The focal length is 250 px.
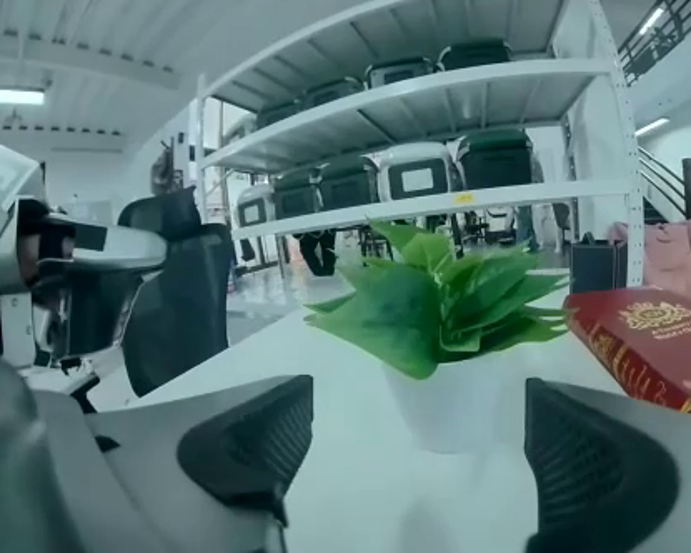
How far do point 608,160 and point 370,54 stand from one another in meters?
1.347

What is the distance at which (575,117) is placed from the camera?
72.0 centimetres

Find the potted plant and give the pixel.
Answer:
(450, 325)

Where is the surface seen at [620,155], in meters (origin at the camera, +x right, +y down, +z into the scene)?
(1.265, -0.572, 0.652)

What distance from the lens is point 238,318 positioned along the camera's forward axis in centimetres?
146.8

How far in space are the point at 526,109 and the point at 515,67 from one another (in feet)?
1.363

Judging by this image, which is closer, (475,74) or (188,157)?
(475,74)

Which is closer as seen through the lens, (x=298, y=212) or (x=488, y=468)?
(x=488, y=468)

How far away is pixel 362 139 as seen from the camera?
4.238 feet

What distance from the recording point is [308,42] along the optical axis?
37.29 inches

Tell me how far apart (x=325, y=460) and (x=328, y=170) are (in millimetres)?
1106

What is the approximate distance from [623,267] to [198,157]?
184.6cm

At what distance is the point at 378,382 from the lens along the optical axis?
319 mm

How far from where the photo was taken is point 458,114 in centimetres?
95.2

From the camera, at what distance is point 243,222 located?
4.955 feet

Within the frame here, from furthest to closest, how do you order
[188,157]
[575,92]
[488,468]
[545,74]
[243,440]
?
[188,157], [575,92], [545,74], [488,468], [243,440]

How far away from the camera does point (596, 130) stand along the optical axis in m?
0.683

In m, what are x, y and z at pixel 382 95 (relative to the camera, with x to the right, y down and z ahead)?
(0.101, -0.649, 0.776)
